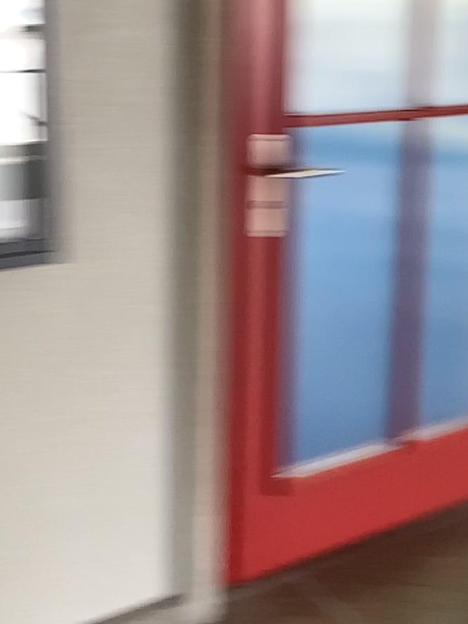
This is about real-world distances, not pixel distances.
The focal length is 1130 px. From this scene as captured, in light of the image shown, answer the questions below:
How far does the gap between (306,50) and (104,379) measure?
0.85m

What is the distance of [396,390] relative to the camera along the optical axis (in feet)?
9.75

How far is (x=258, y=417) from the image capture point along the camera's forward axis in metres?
2.70

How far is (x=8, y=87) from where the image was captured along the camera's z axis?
2085 millimetres

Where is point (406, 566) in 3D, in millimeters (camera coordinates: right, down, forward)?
(429, 625, 2856)

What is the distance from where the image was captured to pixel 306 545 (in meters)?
2.88

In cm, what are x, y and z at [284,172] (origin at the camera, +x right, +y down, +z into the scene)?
(12, -32, 258)

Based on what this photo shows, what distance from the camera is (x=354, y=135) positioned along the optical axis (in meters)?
2.67

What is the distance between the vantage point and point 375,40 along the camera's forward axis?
8.56 ft

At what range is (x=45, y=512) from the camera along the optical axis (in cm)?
241

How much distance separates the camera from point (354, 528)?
2971 millimetres

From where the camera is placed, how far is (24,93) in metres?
2.10

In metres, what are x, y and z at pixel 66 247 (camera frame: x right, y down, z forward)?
(-0.33, -0.13, 2.26)
